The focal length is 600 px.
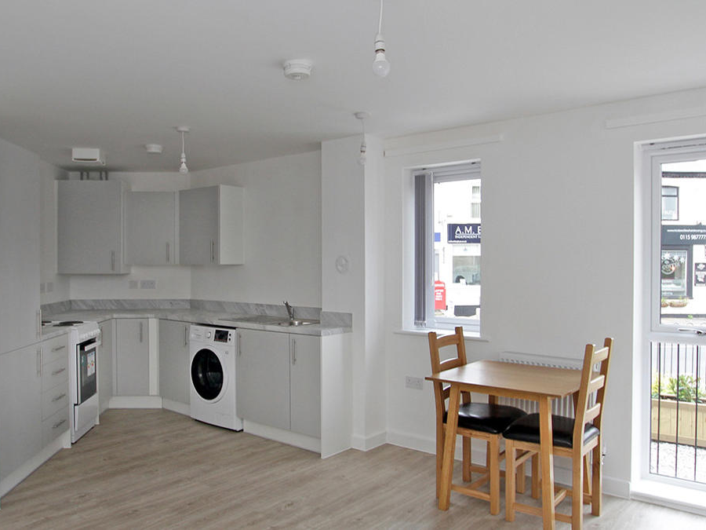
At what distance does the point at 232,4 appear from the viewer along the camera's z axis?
7.10 ft

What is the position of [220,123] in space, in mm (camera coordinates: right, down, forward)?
(-909, -957, 4029)

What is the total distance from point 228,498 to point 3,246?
201cm

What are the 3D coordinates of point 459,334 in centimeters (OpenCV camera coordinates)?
(68, 45, 393)

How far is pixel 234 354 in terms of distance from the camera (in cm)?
492

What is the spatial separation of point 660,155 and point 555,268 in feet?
2.89

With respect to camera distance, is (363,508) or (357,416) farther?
(357,416)

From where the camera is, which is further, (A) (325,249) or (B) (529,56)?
(A) (325,249)

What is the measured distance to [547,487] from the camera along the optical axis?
3.06m

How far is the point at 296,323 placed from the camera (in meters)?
4.85

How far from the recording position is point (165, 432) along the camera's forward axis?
192 inches

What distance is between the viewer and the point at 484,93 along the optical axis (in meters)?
3.43

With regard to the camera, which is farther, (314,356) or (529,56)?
(314,356)

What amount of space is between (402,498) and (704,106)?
2770mm

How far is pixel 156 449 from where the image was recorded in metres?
4.41

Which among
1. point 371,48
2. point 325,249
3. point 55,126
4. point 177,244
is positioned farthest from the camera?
point 177,244

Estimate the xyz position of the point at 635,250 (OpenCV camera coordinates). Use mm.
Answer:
(1641, -87, 3605)

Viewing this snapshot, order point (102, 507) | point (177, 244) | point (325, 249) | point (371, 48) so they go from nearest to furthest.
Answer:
point (371, 48), point (102, 507), point (325, 249), point (177, 244)

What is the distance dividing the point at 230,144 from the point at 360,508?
9.51ft

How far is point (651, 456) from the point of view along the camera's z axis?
3.79m

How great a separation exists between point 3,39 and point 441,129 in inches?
112

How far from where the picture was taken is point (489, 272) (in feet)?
13.7

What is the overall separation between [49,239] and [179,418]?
82.1 inches
